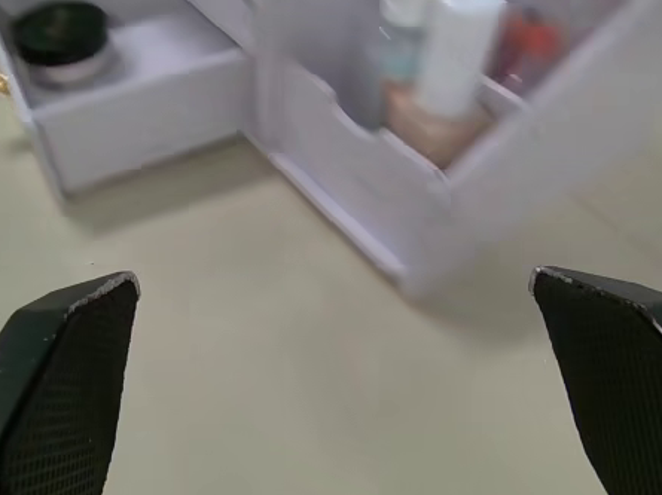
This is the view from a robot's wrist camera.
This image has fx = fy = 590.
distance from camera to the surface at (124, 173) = 29.3 cm.
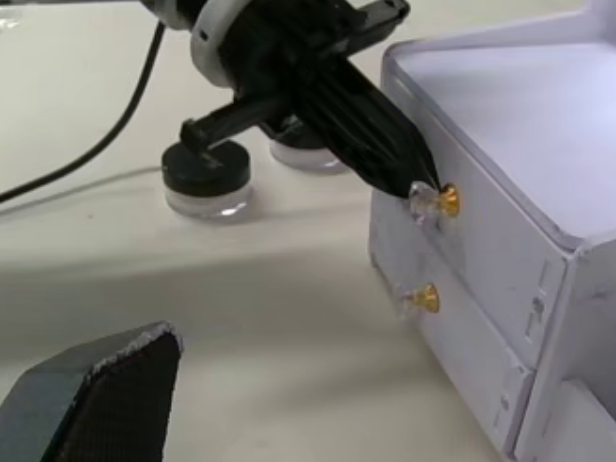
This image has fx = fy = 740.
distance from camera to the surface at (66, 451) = 6.5 cm.
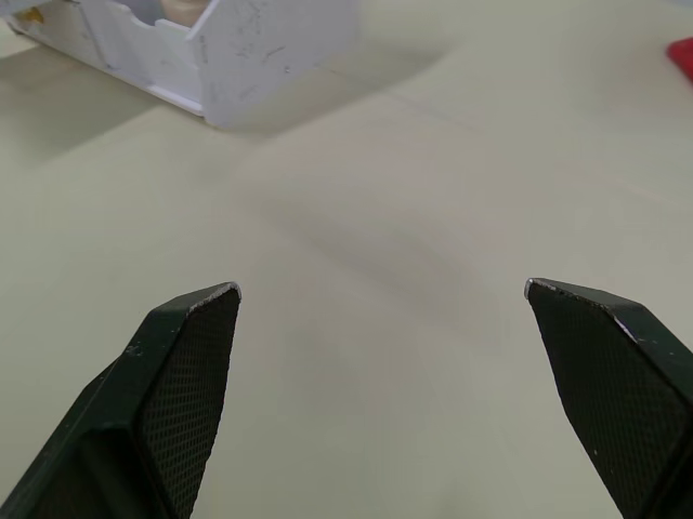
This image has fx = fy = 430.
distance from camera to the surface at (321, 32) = 35.9 cm.
